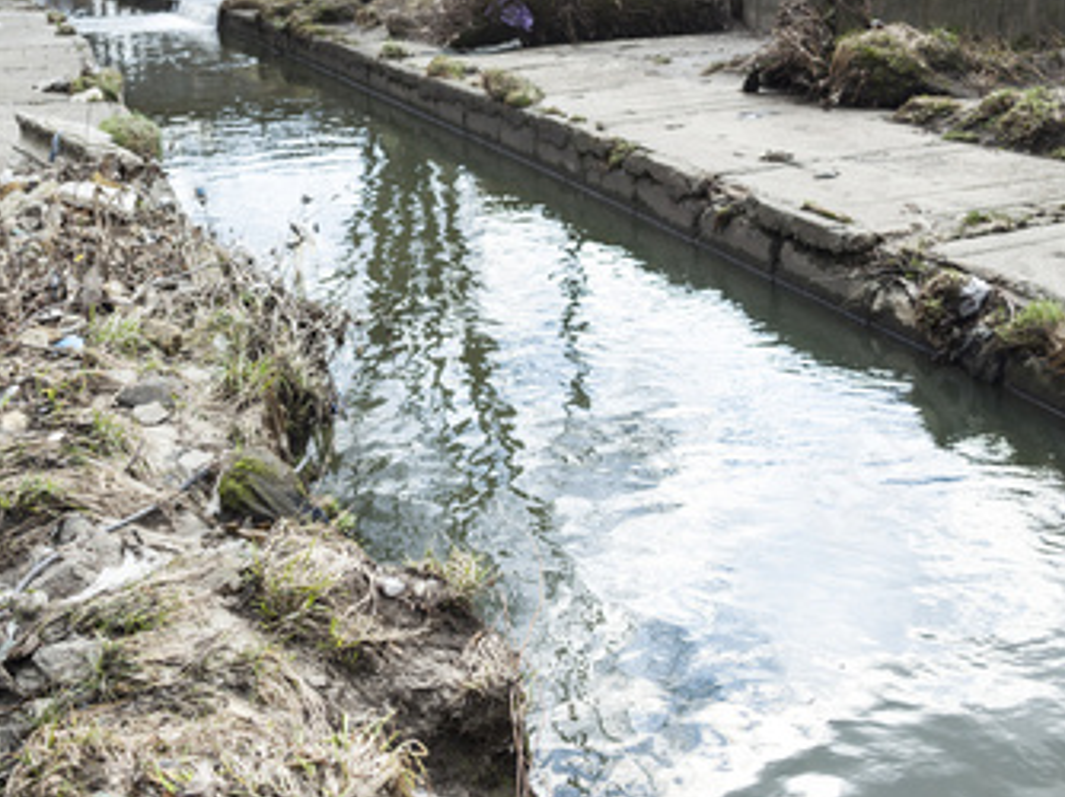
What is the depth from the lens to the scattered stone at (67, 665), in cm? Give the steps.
Opposite edges: (36, 669), (103, 648)
Real size across the view ~ 15.1 cm
Apparent size = sqrt((103 - 36)**2 + (669 - 648)**2) = 70 px
Focal length ~ 1280 px
Distance = focal length * real size / apparent size = 1280 * 15.1 / 70 = 276.1 cm
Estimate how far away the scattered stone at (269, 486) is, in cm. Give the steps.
Opposite edges: (220, 511), (321, 511)
Real size across the view ~ 28.8 cm
Apparent size = 321 - 220 = 101 px
Distance = focal length * real size / apparent size = 1280 * 28.8 / 101 = 365.0 cm
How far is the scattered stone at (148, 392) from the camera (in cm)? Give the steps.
Opposite edges: (117, 393), (181, 391)
Real size across the view ~ 21.2 cm
Apparent size = sqrt((181 - 117)**2 + (393 - 391)**2) = 64 px
Distance = focal length * real size / apparent size = 1280 * 21.2 / 64 = 424.0 cm
